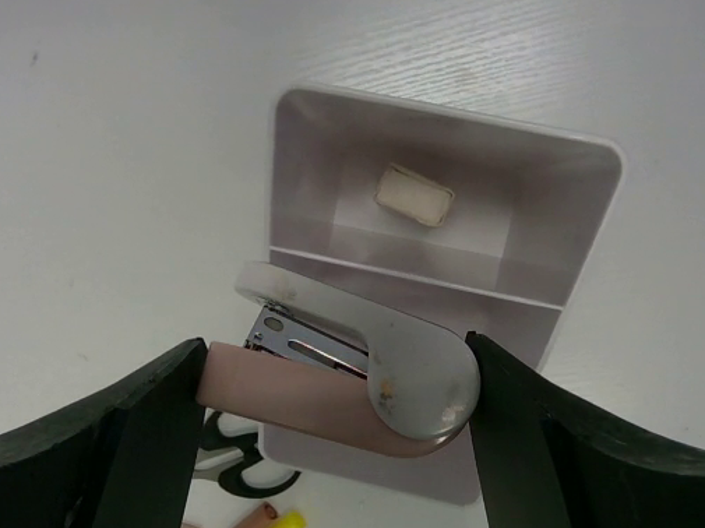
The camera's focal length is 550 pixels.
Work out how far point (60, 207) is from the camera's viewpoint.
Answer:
0.301 m
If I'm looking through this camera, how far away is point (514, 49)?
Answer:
0.266 m
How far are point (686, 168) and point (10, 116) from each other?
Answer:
0.349 m
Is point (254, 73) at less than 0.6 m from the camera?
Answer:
Yes
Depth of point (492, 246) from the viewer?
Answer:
0.275 m
